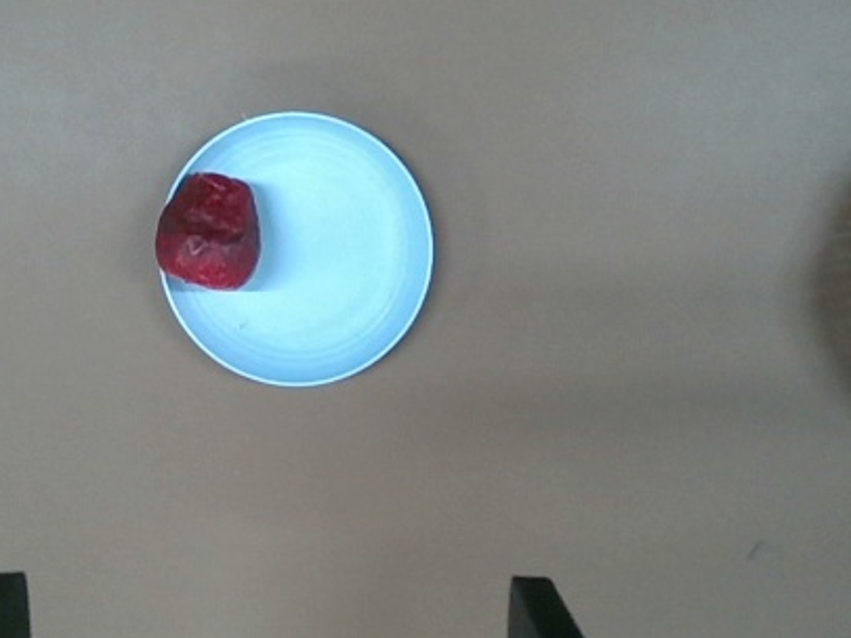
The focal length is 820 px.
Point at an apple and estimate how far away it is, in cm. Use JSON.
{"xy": [206, 231], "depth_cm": 54.4}
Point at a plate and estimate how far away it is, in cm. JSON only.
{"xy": [335, 257], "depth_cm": 60.3}
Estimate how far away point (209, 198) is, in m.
0.55
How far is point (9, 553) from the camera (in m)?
0.65
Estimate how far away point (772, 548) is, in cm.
63.4
